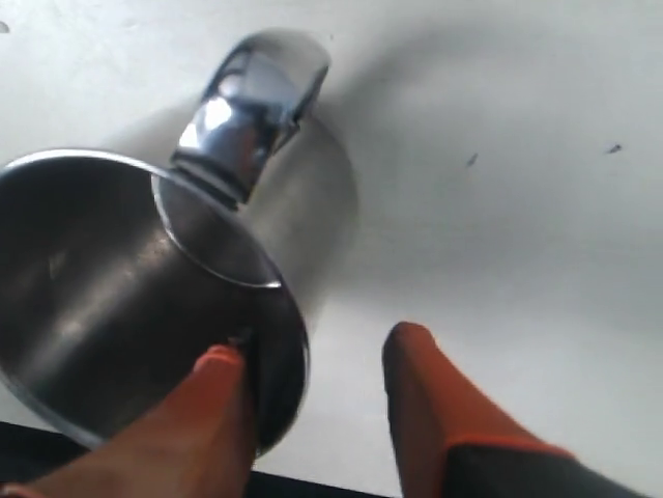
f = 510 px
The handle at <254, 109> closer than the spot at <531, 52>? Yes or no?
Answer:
yes
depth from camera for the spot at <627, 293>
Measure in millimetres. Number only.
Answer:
170
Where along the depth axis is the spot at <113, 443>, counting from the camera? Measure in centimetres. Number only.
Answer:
7.0
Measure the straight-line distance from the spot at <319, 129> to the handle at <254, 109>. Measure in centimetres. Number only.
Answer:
7.1
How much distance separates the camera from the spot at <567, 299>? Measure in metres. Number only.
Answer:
0.175
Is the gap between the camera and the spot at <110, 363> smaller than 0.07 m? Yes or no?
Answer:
no
